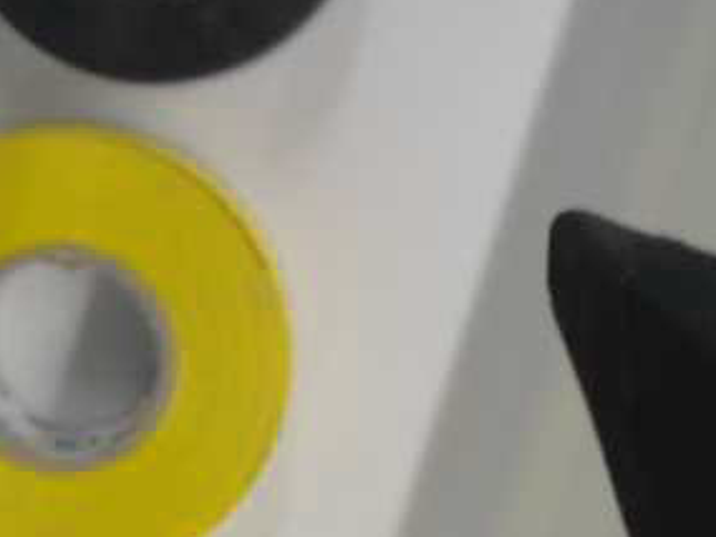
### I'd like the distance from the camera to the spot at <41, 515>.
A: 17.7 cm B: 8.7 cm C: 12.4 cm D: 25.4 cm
D

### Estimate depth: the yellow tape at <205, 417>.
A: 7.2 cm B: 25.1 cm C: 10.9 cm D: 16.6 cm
B

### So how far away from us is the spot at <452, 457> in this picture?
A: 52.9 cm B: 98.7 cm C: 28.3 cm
C

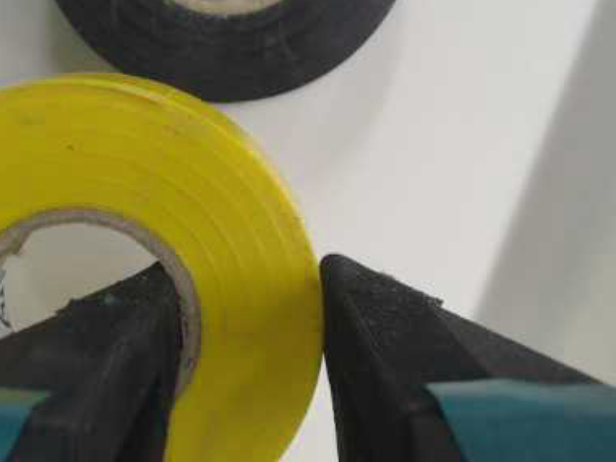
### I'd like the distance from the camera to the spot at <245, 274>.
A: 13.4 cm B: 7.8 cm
A

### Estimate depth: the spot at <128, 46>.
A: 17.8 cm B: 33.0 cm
A

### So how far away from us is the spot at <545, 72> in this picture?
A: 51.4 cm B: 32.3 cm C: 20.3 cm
C

